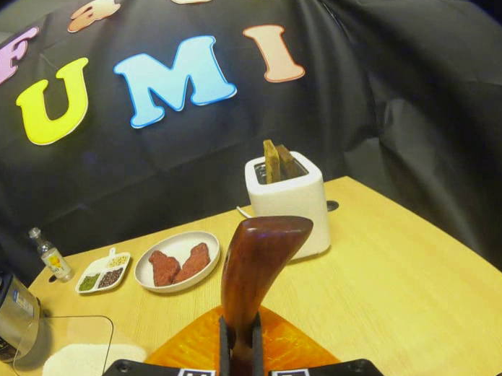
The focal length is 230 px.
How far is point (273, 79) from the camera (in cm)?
70.5
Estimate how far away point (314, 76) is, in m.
0.717
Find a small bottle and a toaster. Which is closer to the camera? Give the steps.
Small bottle: at (50, 255), depth ~ 49.1 cm
Toaster: at (289, 197), depth ~ 32.5 cm
Compare the depths: 32.5 < 49.1
Closer to the camera: toaster
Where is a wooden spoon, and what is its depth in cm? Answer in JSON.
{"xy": [256, 262], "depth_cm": 8.8}
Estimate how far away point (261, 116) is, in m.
0.745
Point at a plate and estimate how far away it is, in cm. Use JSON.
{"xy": [175, 245], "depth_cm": 55.9}
